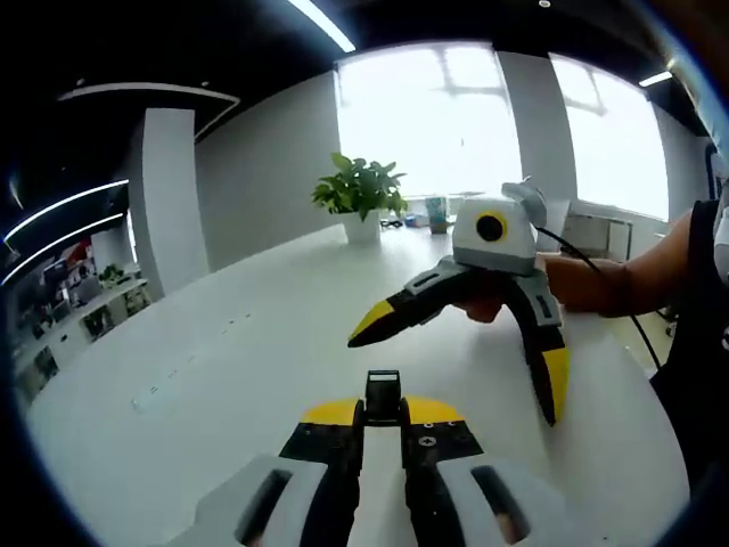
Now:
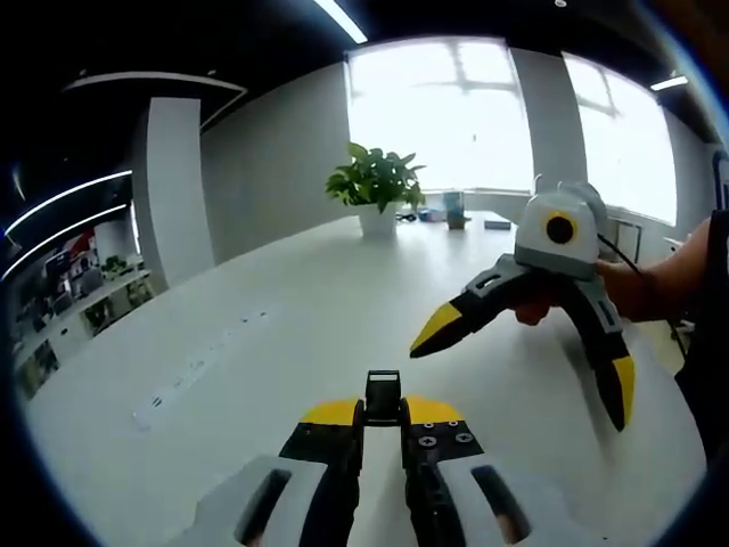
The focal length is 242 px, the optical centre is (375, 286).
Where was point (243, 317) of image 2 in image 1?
[230, 319]
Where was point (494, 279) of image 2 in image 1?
[433, 278]
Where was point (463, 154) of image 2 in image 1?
[451, 159]
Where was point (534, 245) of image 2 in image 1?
[467, 244]
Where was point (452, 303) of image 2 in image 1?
[388, 300]
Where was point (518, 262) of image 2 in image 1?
[457, 262]
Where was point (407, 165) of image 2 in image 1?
[389, 174]
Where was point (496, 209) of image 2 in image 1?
hidden
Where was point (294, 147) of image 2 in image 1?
[286, 157]
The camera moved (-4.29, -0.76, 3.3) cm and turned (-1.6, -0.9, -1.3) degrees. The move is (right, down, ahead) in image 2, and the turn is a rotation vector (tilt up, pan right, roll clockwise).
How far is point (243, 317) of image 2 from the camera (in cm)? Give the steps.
Same point in image 1: (230, 319)
Lens distortion: too large to triangulate
Depth by eye ≈ 37.1 cm
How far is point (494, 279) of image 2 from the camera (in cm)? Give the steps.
Same point in image 1: (433, 278)
Lens distortion: too large to triangulate
Depth by eye ≈ 18.7 cm
